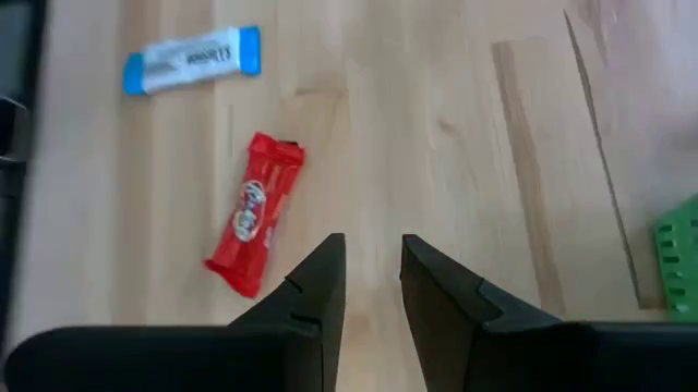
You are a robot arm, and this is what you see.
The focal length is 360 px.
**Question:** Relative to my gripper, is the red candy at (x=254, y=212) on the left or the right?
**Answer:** left

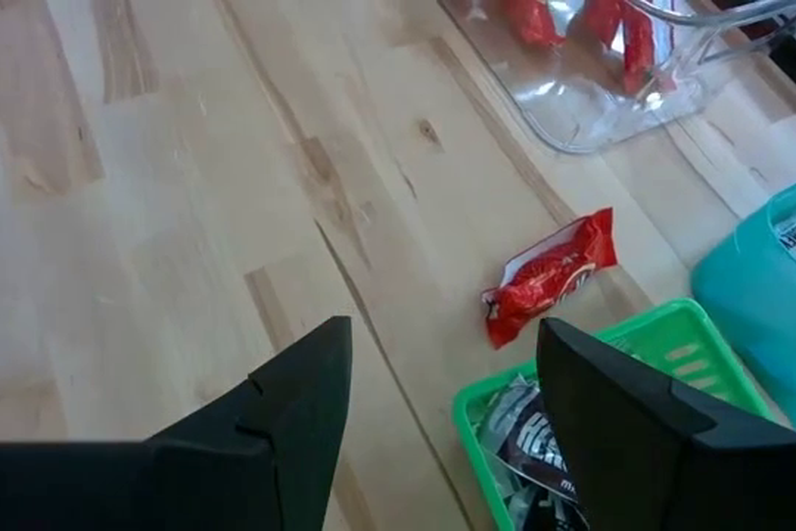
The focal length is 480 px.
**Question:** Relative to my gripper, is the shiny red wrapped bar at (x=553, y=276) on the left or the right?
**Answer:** right

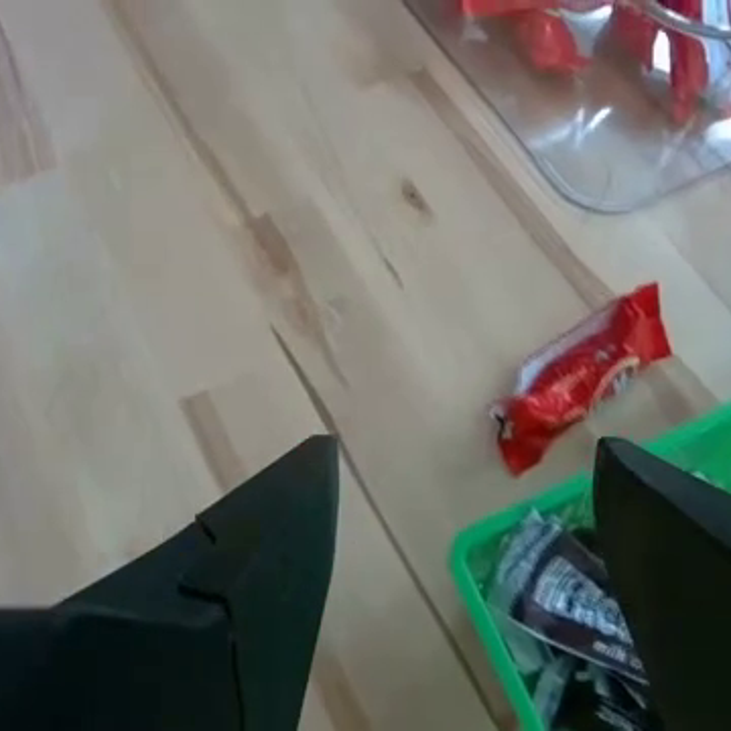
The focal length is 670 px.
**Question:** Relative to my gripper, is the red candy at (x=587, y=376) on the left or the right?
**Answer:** right

